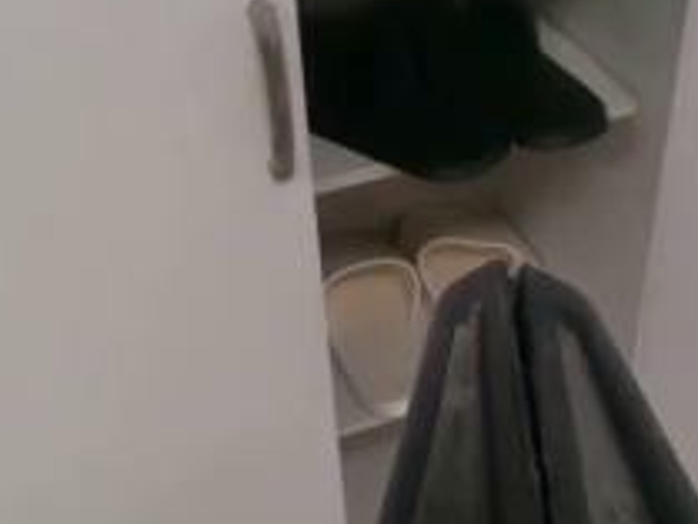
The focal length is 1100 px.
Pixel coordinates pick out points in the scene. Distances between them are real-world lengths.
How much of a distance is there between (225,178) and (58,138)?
0.079m

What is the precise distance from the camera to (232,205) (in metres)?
0.537

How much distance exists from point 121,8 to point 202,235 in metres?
0.120

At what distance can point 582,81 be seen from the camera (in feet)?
2.336

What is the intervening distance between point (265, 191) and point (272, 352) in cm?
10.3

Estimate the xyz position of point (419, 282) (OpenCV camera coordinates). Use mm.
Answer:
(54, 17, 852)

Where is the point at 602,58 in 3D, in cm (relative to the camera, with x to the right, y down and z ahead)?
(16.5, -13.1, 72.0)

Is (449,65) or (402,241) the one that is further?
(402,241)

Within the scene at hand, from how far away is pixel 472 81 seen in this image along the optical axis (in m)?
0.683

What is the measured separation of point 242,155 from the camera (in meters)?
0.523

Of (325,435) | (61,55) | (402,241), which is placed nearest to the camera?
(61,55)

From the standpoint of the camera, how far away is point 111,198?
0.511m

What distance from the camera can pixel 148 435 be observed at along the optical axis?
1.976ft

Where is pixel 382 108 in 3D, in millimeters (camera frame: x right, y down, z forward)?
(20, -89, 662)

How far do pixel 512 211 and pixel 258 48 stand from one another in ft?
1.554

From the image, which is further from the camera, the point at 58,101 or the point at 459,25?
the point at 459,25

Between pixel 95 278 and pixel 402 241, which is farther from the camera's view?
pixel 402 241

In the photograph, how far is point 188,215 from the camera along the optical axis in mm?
532

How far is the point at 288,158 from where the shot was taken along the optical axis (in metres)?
0.527

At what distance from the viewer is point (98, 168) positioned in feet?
1.641

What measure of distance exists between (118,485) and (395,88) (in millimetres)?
283

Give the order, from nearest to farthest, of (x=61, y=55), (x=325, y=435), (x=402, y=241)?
1. (x=61, y=55)
2. (x=325, y=435)
3. (x=402, y=241)

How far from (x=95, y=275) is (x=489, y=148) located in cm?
24.0
